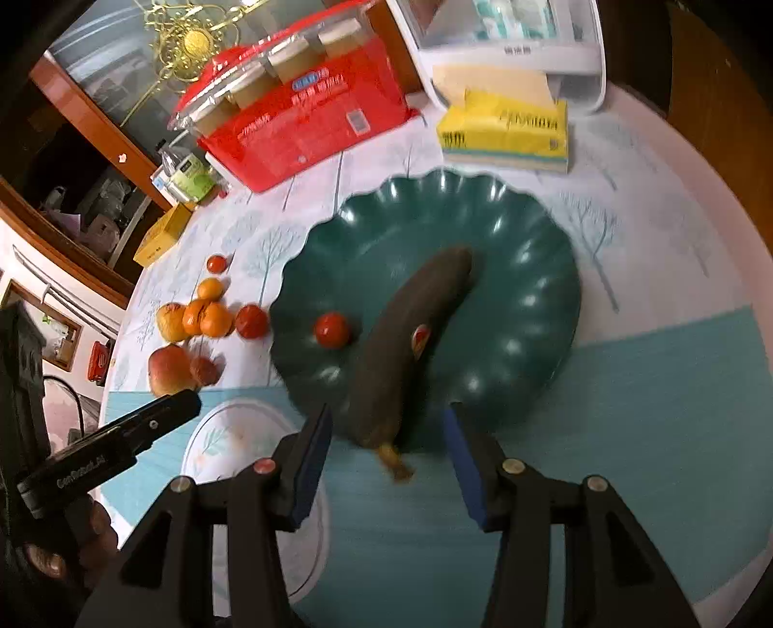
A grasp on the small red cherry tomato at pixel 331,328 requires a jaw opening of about 2.6 cm.
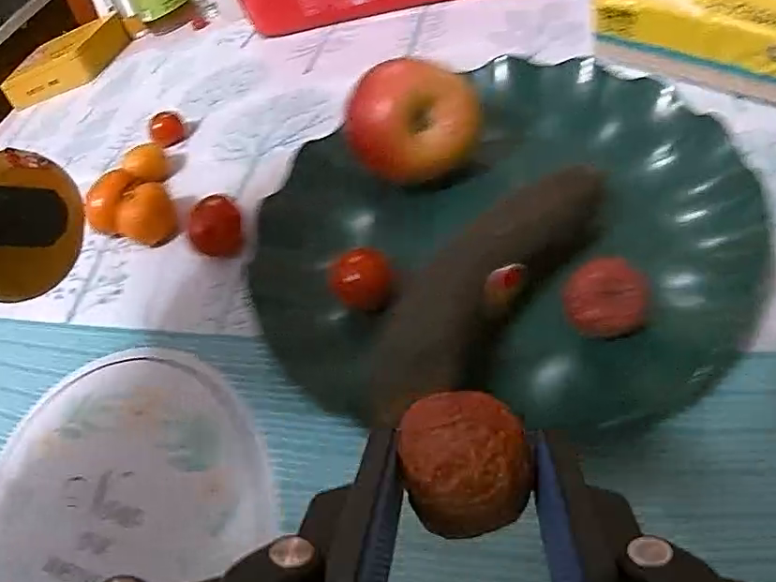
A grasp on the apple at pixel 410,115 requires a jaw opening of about 6.8 cm.
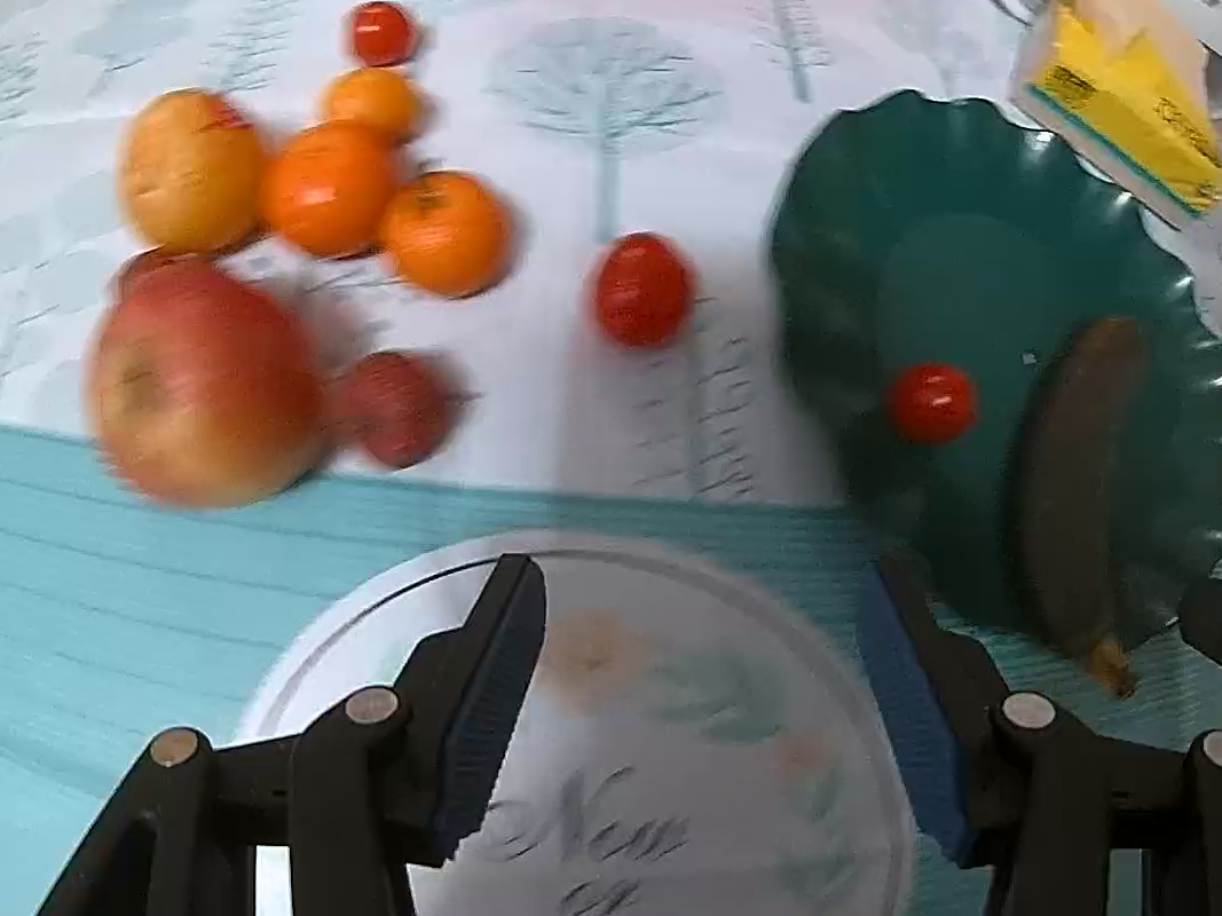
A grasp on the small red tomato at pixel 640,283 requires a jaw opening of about 3.1 cm.
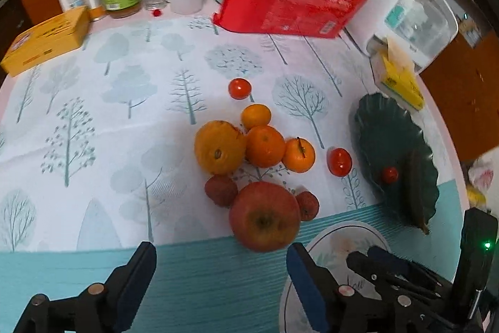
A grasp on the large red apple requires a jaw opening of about 6.2 cm.
